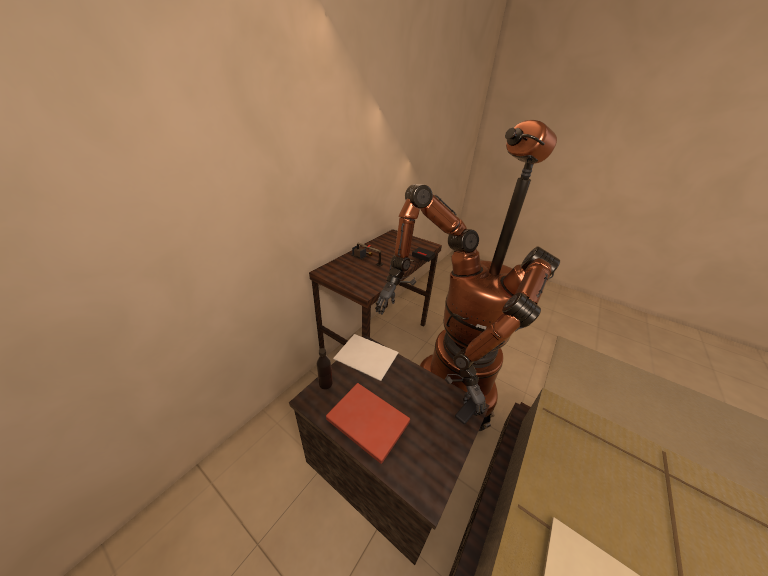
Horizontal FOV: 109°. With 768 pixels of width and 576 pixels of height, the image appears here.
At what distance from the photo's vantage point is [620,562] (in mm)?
821

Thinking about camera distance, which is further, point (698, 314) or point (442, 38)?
point (698, 314)

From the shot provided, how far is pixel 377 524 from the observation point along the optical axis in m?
1.230

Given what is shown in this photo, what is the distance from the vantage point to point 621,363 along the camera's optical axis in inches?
87.88

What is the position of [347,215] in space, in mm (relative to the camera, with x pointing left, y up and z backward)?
(232, 462, -1757)

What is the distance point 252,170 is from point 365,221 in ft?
2.898

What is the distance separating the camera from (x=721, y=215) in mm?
2260

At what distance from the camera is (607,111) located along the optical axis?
7.806ft

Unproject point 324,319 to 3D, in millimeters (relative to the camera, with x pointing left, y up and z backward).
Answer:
(423, -224, -1964)

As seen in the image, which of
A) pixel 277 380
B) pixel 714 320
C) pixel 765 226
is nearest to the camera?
pixel 277 380

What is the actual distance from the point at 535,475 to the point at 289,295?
1410 millimetres

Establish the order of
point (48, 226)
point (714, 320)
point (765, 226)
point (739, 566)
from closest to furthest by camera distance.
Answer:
point (48, 226) < point (739, 566) < point (765, 226) < point (714, 320)

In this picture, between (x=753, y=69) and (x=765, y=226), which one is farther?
(x=765, y=226)

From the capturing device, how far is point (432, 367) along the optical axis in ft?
5.651

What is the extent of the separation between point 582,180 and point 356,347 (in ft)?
9.086

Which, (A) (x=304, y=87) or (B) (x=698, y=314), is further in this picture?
(B) (x=698, y=314)

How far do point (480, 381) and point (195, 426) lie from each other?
4.927 ft

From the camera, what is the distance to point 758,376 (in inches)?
87.27

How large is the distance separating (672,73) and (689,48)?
0.478 ft

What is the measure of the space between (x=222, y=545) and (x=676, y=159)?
3.967 meters

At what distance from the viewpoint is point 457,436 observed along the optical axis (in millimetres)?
1091

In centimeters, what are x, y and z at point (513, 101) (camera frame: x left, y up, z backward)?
(-127.9, 184.2, -272.5)

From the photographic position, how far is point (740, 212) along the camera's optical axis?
219.5 centimetres
